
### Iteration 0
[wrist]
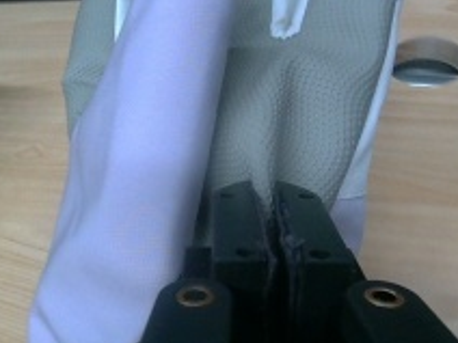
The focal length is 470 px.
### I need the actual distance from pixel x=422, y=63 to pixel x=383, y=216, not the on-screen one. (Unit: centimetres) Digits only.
12.2

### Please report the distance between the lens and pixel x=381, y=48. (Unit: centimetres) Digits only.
12.8


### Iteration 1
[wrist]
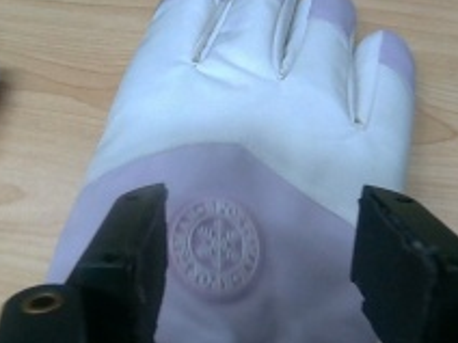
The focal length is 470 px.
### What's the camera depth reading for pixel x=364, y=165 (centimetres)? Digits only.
14.8

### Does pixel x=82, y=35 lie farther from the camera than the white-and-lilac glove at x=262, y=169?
Yes

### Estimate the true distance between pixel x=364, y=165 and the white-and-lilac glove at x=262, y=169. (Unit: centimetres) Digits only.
3.2

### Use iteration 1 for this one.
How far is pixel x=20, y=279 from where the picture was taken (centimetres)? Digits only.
16.7

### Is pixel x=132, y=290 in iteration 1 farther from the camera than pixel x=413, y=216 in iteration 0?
No

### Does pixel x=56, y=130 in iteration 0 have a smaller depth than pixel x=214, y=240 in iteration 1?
No

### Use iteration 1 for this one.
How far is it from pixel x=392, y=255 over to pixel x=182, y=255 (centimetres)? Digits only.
6.2

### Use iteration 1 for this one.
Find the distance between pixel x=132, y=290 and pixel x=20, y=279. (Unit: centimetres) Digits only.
11.6

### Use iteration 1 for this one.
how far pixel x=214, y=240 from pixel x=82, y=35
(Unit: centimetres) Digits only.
15.0

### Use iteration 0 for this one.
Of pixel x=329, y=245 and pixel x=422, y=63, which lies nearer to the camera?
pixel x=329, y=245

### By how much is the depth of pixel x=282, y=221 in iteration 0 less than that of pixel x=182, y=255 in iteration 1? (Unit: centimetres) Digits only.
3.5

